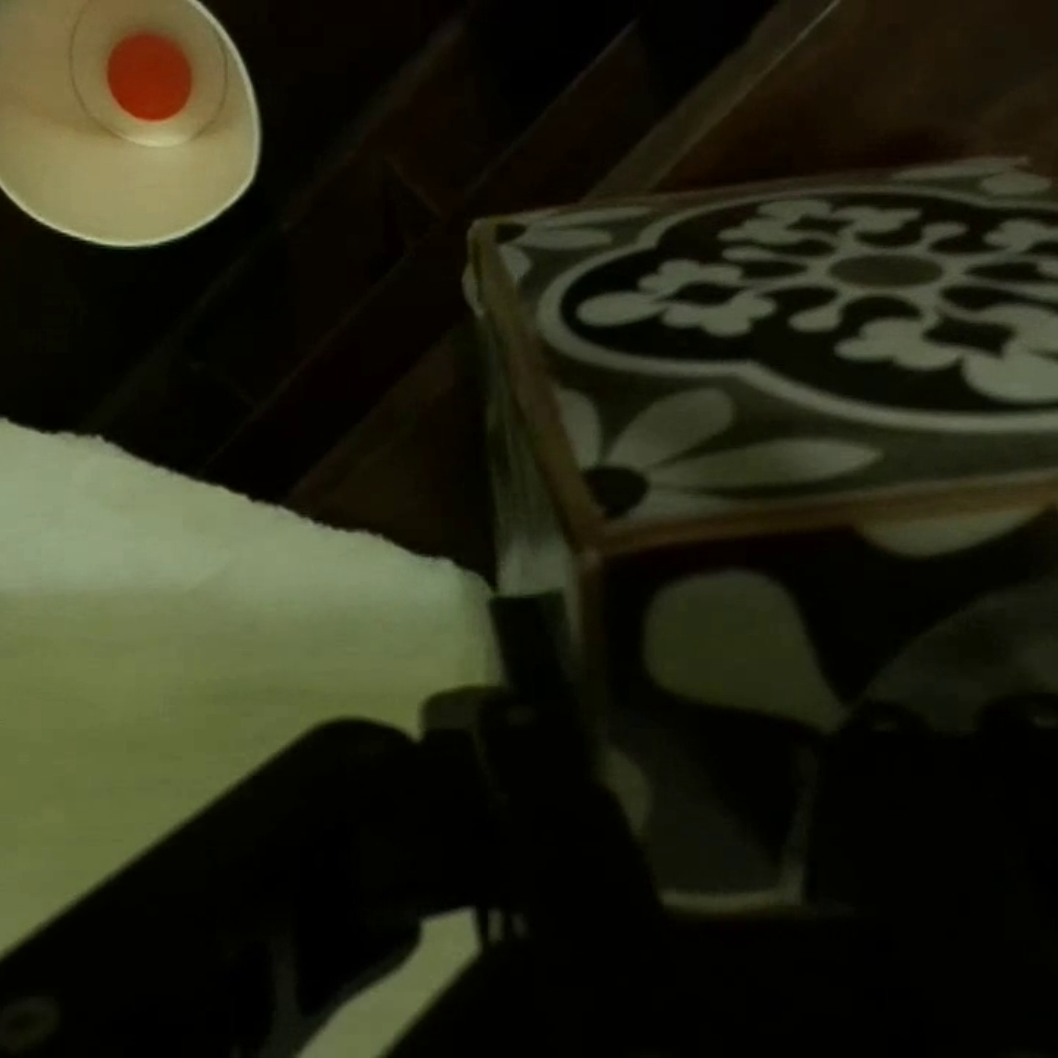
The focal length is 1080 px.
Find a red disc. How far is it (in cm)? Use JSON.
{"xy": [149, 68], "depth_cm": 41.2}
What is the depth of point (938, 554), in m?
0.11
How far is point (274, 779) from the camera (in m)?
0.12
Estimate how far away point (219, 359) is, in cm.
48.6
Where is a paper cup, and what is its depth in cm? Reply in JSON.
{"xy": [116, 152], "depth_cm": 41.1}
